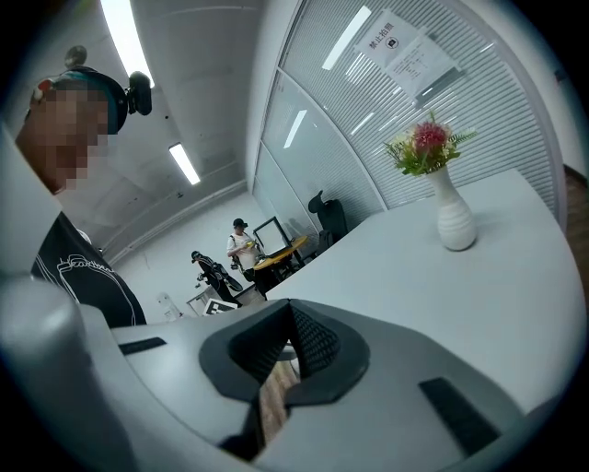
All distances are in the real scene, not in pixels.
straight-line distance pixel x=352, y=213 to pixel x=226, y=222 = 3.72 m
pixel x=226, y=222 z-depth = 3.94 m
farthest of pixel x=322, y=114 and pixel x=303, y=241 = Pixel x=303, y=241
range to pixel x=352, y=213 = 1.26 m
camera-to-pixel x=234, y=161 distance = 3.54 m
closer: pixel x=284, y=120 or pixel x=202, y=289 = Pixel x=284, y=120
line length pixel x=202, y=289 to pixel x=284, y=120 = 4.37 m
Euclidean pixel x=303, y=241–pixel x=322, y=114 = 1.53 m
